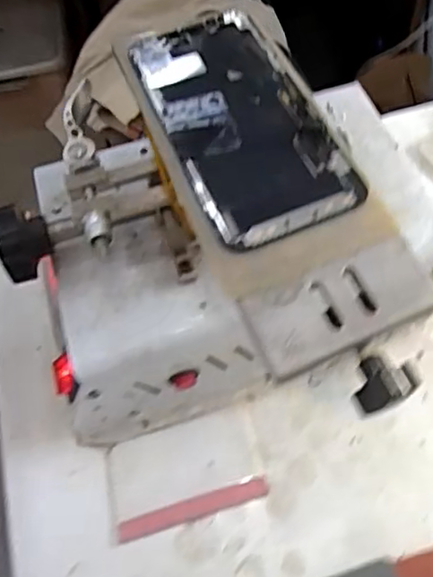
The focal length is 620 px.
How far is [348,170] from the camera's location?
266 millimetres

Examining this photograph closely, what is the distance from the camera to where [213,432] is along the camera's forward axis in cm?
37.7

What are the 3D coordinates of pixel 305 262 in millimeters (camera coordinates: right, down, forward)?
(36, -11, 250)

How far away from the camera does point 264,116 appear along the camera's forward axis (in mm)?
289

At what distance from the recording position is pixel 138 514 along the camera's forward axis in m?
0.36

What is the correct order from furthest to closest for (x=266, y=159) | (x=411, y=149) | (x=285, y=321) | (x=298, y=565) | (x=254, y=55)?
1. (x=411, y=149)
2. (x=298, y=565)
3. (x=254, y=55)
4. (x=266, y=159)
5. (x=285, y=321)

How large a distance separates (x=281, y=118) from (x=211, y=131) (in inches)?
1.36

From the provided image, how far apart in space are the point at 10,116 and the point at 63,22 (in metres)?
0.27

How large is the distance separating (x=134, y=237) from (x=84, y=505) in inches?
5.76

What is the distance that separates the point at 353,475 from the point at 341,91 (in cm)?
23.2

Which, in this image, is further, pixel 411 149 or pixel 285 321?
pixel 411 149

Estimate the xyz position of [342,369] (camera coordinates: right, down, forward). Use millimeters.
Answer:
(79, 49, 387)

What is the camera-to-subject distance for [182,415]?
0.38m

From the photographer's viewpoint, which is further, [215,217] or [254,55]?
[254,55]

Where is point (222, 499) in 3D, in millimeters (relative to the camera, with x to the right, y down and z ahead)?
(5, 112, 359)

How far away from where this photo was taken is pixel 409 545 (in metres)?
0.34

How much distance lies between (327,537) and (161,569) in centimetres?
8.7

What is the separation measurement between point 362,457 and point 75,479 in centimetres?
16.0

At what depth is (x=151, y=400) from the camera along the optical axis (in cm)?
36.8

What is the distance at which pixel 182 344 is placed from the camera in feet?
1.06

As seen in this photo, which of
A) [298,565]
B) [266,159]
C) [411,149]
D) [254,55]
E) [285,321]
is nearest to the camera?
[285,321]

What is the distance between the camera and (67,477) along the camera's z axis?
1.220 feet

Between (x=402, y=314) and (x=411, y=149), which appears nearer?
(x=402, y=314)
